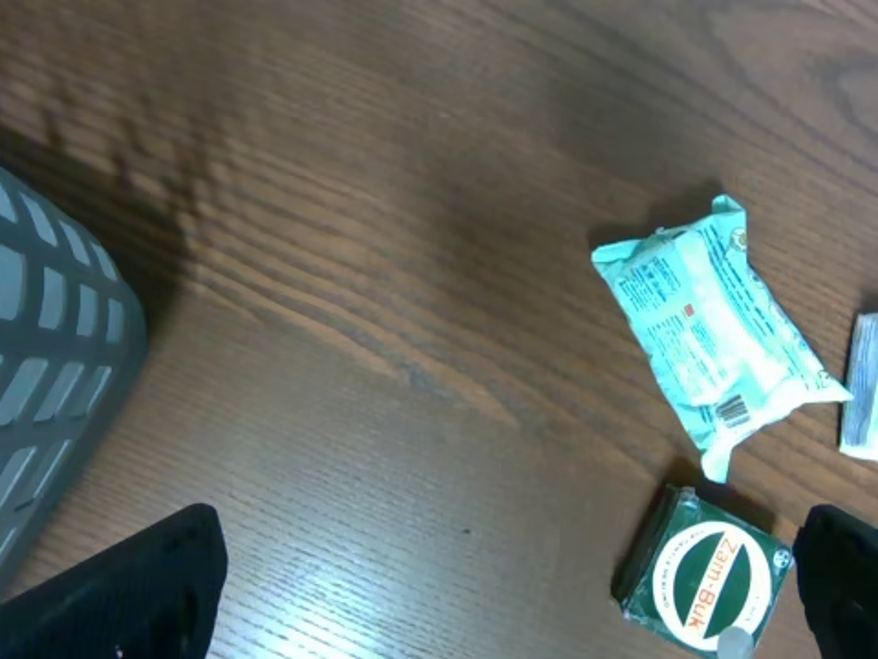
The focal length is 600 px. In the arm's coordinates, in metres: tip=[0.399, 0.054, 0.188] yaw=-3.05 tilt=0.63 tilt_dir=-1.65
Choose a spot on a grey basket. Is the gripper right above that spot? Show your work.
Grey basket: at (32, 337)
Spot straight below the gripper: (454, 465)
Gap right in the image ≈ -0.134 m
Gap up in the image ≈ 0.043 m
Image right, in the arm's axes = (cos(yaw), sin(yaw)) = (cos(-3.05), sin(-3.05)) = (-0.996, -0.091)
Image up, in the arm's axes = (-sin(yaw), cos(yaw)) = (0.091, -0.996)
Move = gap right × image right + gap up × image up = -0.134 × (-0.996, -0.091) + 0.043 × (0.091, -0.996) = (0.137, -0.031) m
Target = tip + move = (0.399, 0.054) + (0.137, -0.031) = (0.536, 0.023) m
Length of the move = √(0.137² + (-0.031)²) = 0.140 m
Lined up (within 0.02 m)? 0.140 ≥ 0.02, so no
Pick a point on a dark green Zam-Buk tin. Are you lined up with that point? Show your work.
Dark green Zam-Buk tin: at (703, 575)
Spot straight below the gripper: (454, 465)
Gap right in the image ≈ 0.112 m
Gap up in the image ≈ -0.047 m
Image right, in the arm's axes = (cos(yaw), sin(yaw)) = (cos(-3.05), sin(-3.05)) = (-0.996, -0.091)
Image up, in the arm's axes = (-sin(yaw), cos(yaw)) = (0.091, -0.996)
Move = gap right × image right + gap up × image up = 0.112 × (-0.996, -0.091) + (-0.047) × (0.091, -0.996) = (-0.116, 0.037) m
Target = tip + move = (0.399, 0.054) + (-0.116, 0.037) = (0.283, 0.091) m
Length of the move = √((-0.116)² + 0.037²) = 0.122 m
Lined up (within 0.02 m)? 0.122 ≥ 0.02, so no
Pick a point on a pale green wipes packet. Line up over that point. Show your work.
Pale green wipes packet: at (739, 372)
Spot straight below the gripper: (454, 465)
Gap right in the image ≈ 0.128 m
Gap up in the image ≈ 0.045 m
Image right, in the arm's axes = (cos(yaw), sin(yaw)) = (cos(-3.05), sin(-3.05)) = (-0.996, -0.091)
Image up, in the arm's axes = (-sin(yaw), cos(yaw)) = (0.091, -0.996)
Move = gap right × image right + gap up × image up = 0.128 × (-0.996, -0.091) + 0.045 × (0.091, -0.996) = (-0.123, -0.056) m
Target = tip + move = (0.399, 0.054) + (-0.123, -0.056) = (0.276, -0.002) m
Length of the move = √((-0.123)² + (-0.056)²) = 0.135 m
Lined up to begin with (within 0.02 m)? 0.135 ≥ 0.02, so no
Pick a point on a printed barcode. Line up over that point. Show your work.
Printed barcode: at (730, 410)
Spot straight below the gripper: (454, 465)
Gap right in the image ≈ 0.125 m
Gap up in the image ≈ 0.027 m
Image right, in the arm's axes = (cos(yaw), sin(yaw)) = (cos(-3.05), sin(-3.05)) = (-0.996, -0.091)
Image up, in the arm's axes = (-sin(yaw), cos(yaw)) = (0.091, -0.996)
Move = gap right × image right + gap up × image up = 0.125 × (-0.996, -0.091) + 0.027 × (0.091, -0.996) = (-0.122, -0.038) m
Target = tip + move = (0.399, 0.054) + (-0.122, -0.038) = (0.277, 0.016) m
Length of the move = √((-0.122)² + (-0.038)²) = 0.128 m
Lined up to begin with (within 0.02 m)? 0.128 ≥ 0.02, so no
